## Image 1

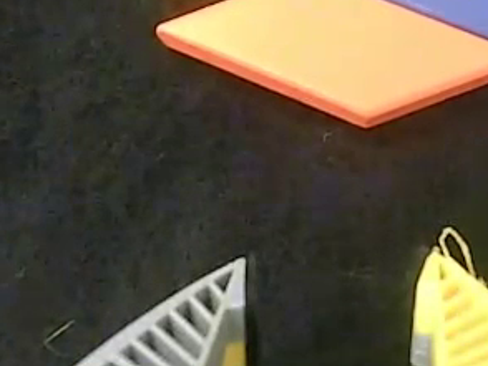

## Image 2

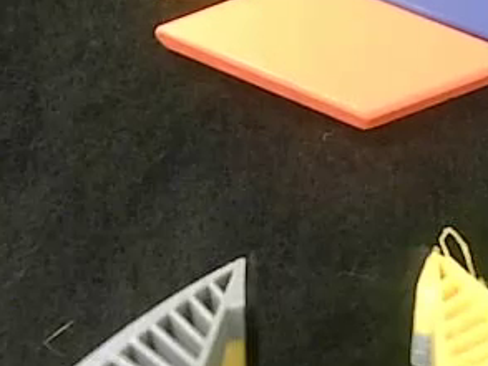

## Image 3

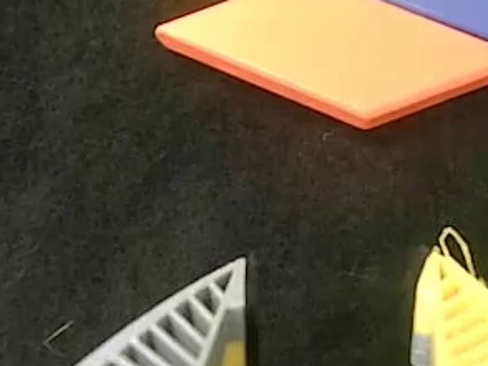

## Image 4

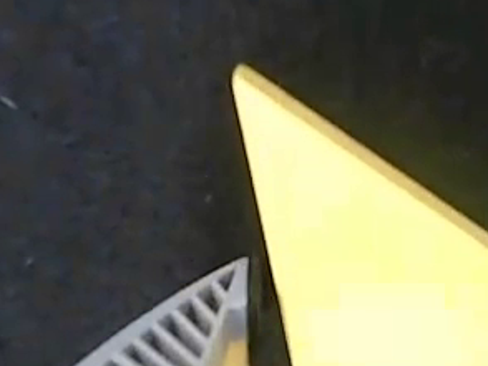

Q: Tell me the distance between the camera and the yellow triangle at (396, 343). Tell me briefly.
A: 114 millimetres.
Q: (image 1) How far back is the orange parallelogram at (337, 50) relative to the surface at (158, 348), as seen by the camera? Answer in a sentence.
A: The orange parallelogram at (337, 50) is farther by 39 millimetres.
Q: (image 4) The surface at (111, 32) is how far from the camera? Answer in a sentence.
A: It's 108 millimetres away.
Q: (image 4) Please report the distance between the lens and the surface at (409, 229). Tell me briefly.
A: Roughly 107 millimetres from the viewpoint.
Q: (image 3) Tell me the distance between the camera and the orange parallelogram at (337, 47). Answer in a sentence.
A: The camera is 152 millimetres from the orange parallelogram at (337, 47).
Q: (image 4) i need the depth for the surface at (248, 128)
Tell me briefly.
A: Depth: 109 millimetres.
